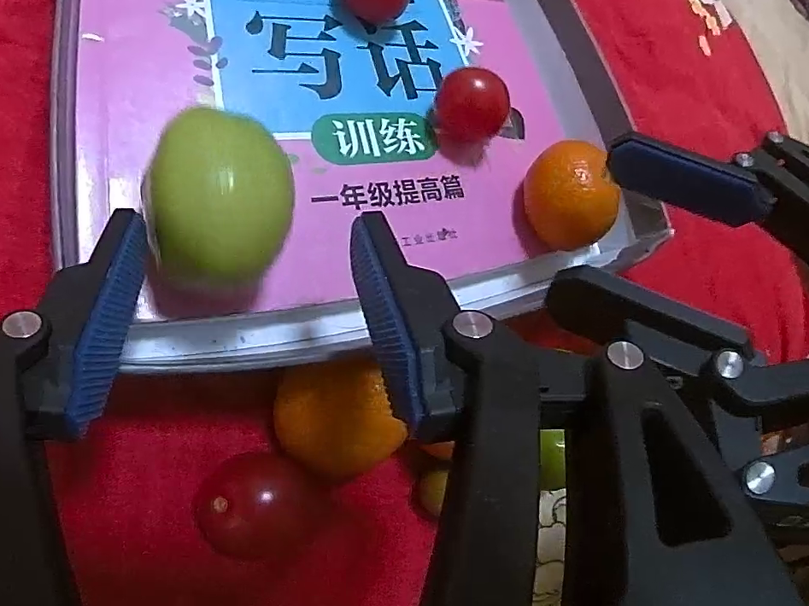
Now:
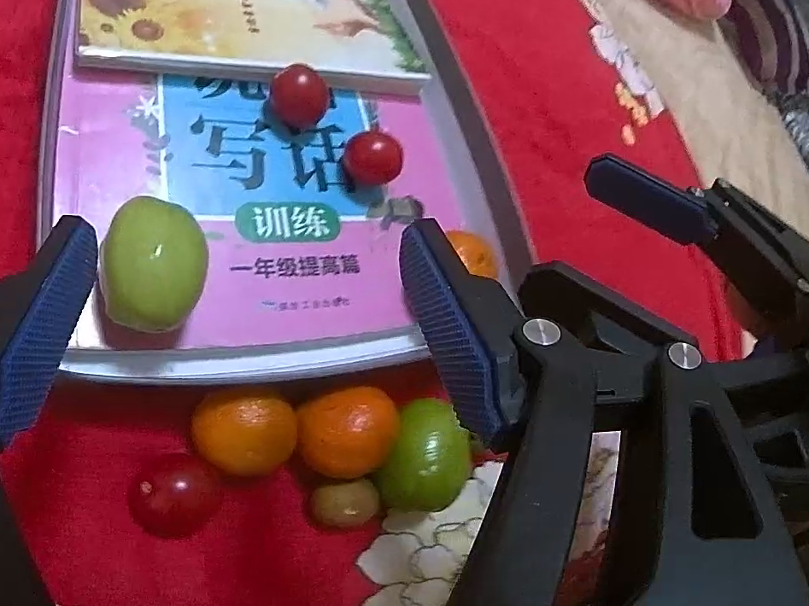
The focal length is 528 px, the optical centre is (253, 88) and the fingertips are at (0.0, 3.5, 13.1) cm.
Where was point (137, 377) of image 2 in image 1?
[199, 355]
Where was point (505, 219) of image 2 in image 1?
[612, 129]
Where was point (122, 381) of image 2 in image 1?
[183, 362]
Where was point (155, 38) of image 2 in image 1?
out of view
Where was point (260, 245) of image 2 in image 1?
[346, 167]
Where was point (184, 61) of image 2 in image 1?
out of view
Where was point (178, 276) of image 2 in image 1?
[257, 208]
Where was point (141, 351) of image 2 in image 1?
[208, 318]
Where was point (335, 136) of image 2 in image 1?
[417, 34]
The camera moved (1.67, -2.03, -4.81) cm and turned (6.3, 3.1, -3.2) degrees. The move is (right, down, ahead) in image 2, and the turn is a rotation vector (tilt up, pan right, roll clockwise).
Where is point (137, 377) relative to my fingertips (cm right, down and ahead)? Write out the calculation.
Same point in image 1: (199, 355)
Lens distortion: too large to triangulate
Estimated depth ≈ 14.4 cm
Right of the camera ≈ -3.6 cm
Down from the camera ≈ 9.0 cm
Offset = (right, down, depth) − fingertips = (-3.6, 9.0, 14.4) − (0.0, 3.5, 13.1) = (-3.6, 5.5, 1.3) cm
Would the fingertips close on that exact spot? no
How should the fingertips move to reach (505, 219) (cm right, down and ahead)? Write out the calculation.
Same point in image 1: (612, 129)
Lens distortion: too large to triangulate
Estimated depth ≈ 25.0 cm
Right of the camera ≈ 13.3 cm
Down from the camera ≈ 6.9 cm
Offset = (right, down, depth) − fingertips = (13.3, 6.9, 25.0) − (0.0, 3.5, 13.1) = (13.3, 3.4, 11.9) cm
Would the fingertips close on that exact spot? no
